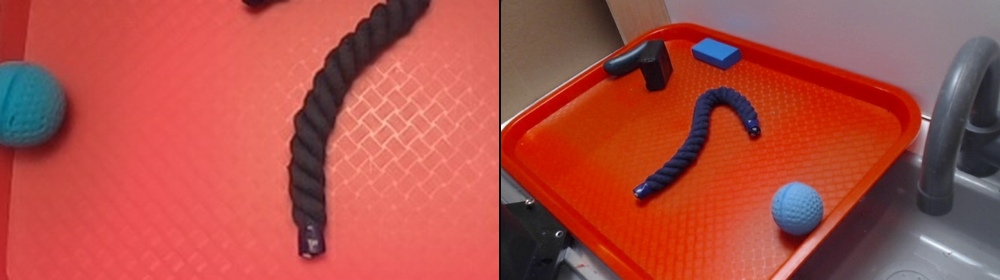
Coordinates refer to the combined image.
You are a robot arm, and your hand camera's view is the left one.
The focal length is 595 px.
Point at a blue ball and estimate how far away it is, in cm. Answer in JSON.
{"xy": [22, 106], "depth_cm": 26.9}
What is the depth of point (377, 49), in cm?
28.6
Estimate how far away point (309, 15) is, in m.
0.296
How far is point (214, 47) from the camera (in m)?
0.297
